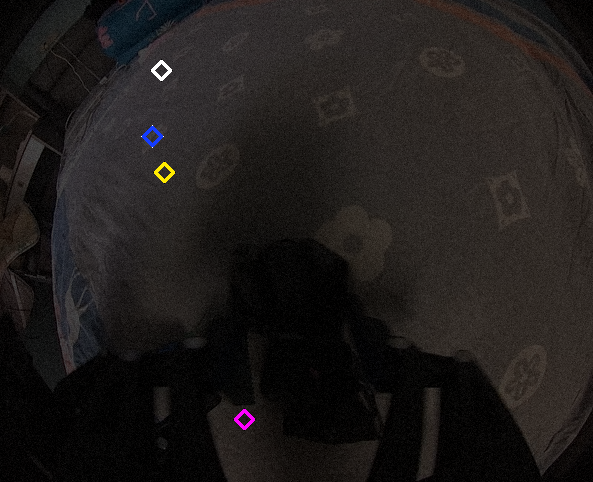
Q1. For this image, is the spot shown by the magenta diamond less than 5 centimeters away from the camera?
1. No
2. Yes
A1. 1

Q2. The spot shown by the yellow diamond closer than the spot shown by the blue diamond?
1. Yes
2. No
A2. 1

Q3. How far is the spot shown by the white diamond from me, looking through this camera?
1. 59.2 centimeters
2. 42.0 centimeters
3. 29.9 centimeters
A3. 3

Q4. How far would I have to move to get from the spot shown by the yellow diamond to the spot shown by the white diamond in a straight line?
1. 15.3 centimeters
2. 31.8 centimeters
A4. 2

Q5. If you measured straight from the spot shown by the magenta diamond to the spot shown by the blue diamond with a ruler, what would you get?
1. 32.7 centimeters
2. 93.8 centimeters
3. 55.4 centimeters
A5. 1

